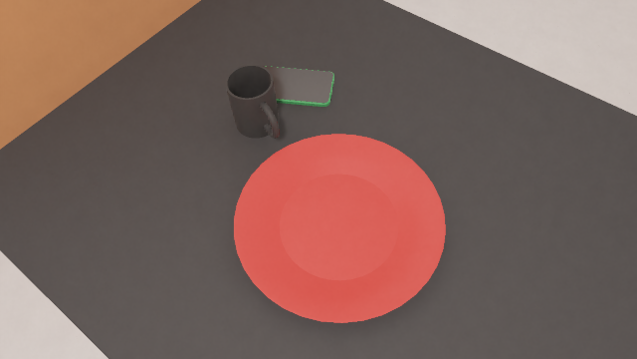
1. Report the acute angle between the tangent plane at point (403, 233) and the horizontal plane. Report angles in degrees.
17
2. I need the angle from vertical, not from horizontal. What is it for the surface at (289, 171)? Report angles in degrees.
72
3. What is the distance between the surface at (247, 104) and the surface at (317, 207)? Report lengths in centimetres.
17
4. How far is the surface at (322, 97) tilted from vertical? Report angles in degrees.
89
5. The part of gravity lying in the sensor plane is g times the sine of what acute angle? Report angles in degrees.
33
